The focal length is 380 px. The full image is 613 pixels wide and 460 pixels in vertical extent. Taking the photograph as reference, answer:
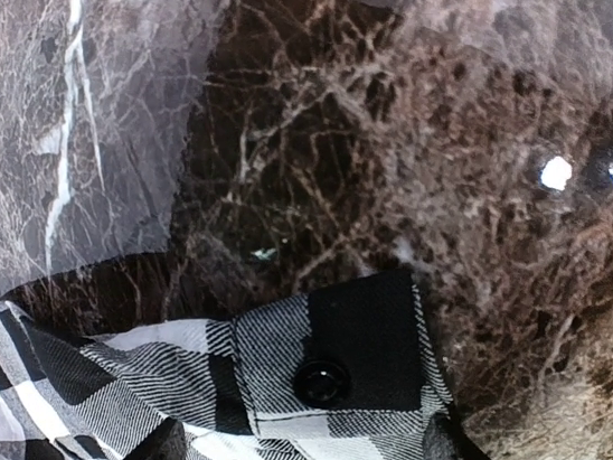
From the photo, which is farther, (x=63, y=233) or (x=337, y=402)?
(x=63, y=233)

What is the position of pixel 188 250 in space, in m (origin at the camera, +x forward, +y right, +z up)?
(0.097, -0.031, -0.005)

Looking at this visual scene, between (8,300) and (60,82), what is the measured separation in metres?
0.118

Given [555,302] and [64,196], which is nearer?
[555,302]

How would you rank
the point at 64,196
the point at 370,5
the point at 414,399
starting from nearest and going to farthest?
the point at 370,5 → the point at 414,399 → the point at 64,196

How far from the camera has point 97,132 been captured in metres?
0.093

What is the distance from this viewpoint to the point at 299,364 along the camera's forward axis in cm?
8.5

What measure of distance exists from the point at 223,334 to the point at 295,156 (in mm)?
45

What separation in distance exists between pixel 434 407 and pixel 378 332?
0.028 metres

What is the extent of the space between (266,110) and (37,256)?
11.1 centimetres

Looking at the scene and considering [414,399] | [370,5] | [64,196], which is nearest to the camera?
[370,5]

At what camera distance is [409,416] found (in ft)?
0.286

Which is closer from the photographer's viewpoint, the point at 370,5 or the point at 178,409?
the point at 370,5

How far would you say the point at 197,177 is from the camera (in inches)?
3.47

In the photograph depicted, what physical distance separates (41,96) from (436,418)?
0.148 m

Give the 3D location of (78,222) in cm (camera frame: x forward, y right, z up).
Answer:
(10.8, -7.3, 0.3)

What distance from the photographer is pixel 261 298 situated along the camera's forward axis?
0.094m

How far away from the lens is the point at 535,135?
0.063m

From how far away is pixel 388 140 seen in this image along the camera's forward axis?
0.072 m

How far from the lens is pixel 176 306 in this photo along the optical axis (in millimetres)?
105

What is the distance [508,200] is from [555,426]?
0.223 ft

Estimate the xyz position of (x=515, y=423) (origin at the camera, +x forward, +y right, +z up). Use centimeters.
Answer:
(8.5, 5.7, -5.2)

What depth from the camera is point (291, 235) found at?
0.086m
